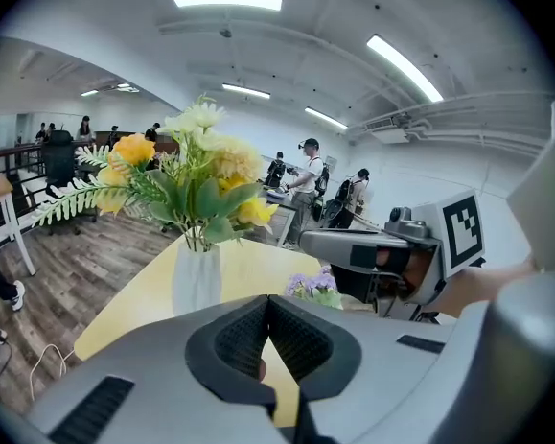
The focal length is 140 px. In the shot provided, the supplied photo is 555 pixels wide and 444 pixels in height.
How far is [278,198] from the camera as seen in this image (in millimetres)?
1805

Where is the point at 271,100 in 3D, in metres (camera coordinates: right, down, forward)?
(-0.138, -4.190, 4.135)

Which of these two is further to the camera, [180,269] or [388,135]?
[388,135]

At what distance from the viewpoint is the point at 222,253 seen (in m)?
0.544

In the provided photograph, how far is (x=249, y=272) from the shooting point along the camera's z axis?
49.3 centimetres

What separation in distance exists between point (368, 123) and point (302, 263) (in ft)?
14.538

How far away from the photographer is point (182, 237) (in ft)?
1.787

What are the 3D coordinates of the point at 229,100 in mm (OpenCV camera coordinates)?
(-1659, -4424, 4169)

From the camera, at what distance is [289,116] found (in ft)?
15.392

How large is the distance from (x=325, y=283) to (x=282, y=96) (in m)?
5.450

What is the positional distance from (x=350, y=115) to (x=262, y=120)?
9.888 ft

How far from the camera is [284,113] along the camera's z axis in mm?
4627

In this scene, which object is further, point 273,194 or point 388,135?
point 388,135

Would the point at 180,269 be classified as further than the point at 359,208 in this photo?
No

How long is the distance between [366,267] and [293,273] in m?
0.486

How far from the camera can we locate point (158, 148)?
427.0 cm

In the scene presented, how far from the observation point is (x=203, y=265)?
16.8 cm

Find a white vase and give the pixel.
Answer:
(197, 279)
